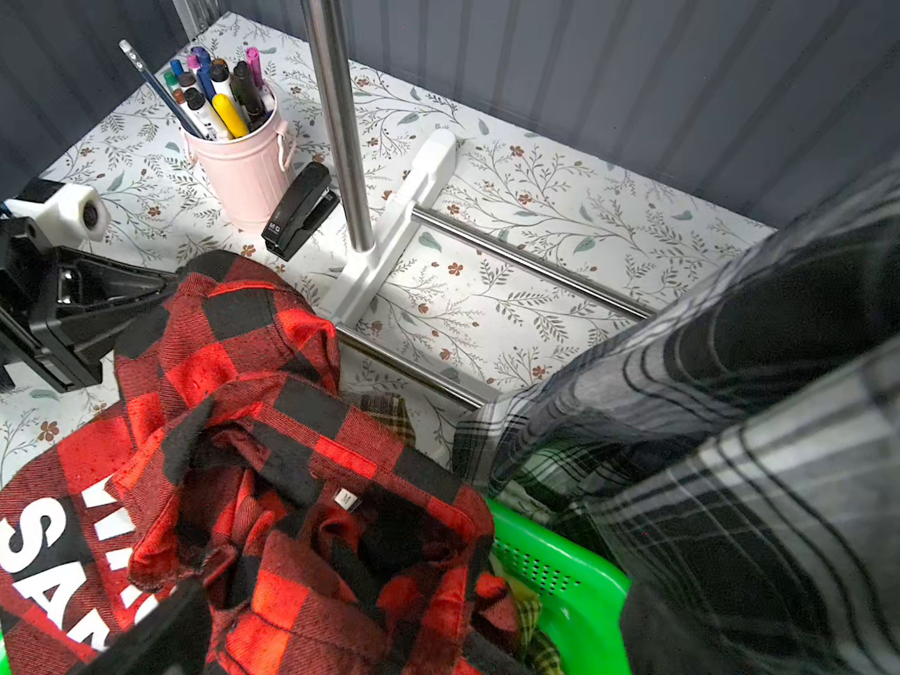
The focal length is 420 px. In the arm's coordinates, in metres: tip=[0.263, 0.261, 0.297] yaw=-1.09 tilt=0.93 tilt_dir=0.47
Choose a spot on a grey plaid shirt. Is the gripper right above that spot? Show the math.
Grey plaid shirt: pixel (790, 446)
Going straight down, the gripper lands at: (420, 603)
Offset right in the image ~ 0.081 m
Offset up in the image ~ 0.031 m
Image right, in the arm's axes = (cos(yaw), sin(yaw)) = (cos(-1.09), sin(-1.09)) = (0.462, -0.887)
Image up, in the arm's axes = (-sin(yaw), cos(yaw)) = (0.887, 0.462)
Move = offset right * image right + offset up * image up = 0.081 * (0.462, -0.887) + 0.031 * (0.887, 0.462) = (0.065, -0.058) m
Goal = tip + move = (0.263, 0.261) + (0.065, -0.058) = (0.328, 0.203) m
Length of the move = sqrt(0.065**2 + (-0.058)**2) = 0.087 m
Lined up (within 0.02 m)? 0.087 >= 0.02, so no
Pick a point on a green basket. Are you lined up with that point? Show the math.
Green basket: pixel (578, 584)
Going straight down, the gripper lands at: (420, 603)
Offset right in the image ~ 0.107 m
Offset up in the image ~ 0.011 m
Image right, in the arm's axes = (cos(yaw), sin(yaw)) = (cos(-1.09), sin(-1.09)) = (0.462, -0.887)
Image up, in the arm's axes = (-sin(yaw), cos(yaw)) = (0.887, 0.462)
Move = offset right * image right + offset up * image up = 0.107 * (0.462, -0.887) + 0.011 * (0.887, 0.462) = (0.059, -0.090) m
Goal = tip + move = (0.263, 0.261) + (0.059, -0.090) = (0.322, 0.171) m
Length of the move = sqrt(0.059**2 + (-0.090)**2) = 0.108 m
Lined up (within 0.02 m)? 0.108 >= 0.02, so no
